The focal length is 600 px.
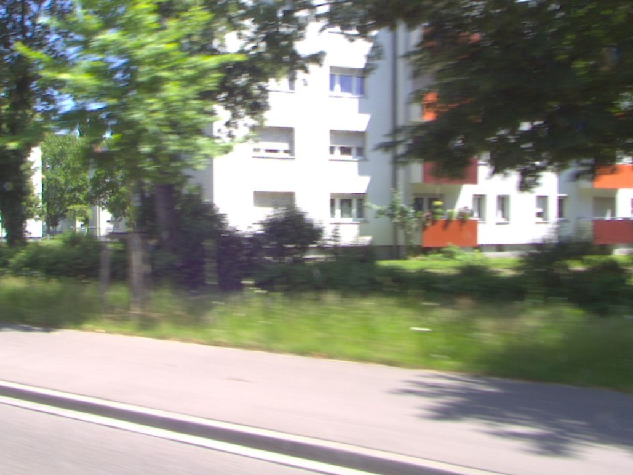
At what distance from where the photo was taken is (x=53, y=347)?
7.13 metres

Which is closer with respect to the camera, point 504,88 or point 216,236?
point 504,88

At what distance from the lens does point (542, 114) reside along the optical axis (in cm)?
1111

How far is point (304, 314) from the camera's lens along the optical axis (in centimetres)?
814

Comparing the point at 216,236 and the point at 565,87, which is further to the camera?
the point at 216,236

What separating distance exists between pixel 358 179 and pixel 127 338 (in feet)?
66.3

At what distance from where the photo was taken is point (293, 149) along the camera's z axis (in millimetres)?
25849

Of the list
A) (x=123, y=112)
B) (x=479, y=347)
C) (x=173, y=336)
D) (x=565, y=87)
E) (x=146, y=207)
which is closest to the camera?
(x=479, y=347)

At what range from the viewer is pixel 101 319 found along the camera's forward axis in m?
8.59

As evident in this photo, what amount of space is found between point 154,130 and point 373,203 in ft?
66.1

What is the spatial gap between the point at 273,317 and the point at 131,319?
6.91ft

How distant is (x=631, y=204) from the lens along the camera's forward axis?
116 feet

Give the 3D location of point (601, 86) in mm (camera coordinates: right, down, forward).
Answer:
(5339, -2764, 12400)

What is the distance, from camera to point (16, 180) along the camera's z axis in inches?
616

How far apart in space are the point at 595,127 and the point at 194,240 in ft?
25.0

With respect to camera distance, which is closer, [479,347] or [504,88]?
[479,347]

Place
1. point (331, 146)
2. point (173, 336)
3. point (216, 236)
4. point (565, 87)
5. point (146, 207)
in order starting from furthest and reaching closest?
point (331, 146)
point (146, 207)
point (216, 236)
point (565, 87)
point (173, 336)

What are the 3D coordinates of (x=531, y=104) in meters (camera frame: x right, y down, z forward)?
(3.74, -2.25, 11.33)

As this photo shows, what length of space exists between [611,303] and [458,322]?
3.64 meters

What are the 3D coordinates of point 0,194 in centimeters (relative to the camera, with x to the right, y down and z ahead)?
(-873, -115, 1567)

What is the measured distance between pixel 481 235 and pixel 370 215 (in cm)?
580

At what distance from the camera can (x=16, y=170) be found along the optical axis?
618 inches

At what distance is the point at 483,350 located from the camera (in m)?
6.54
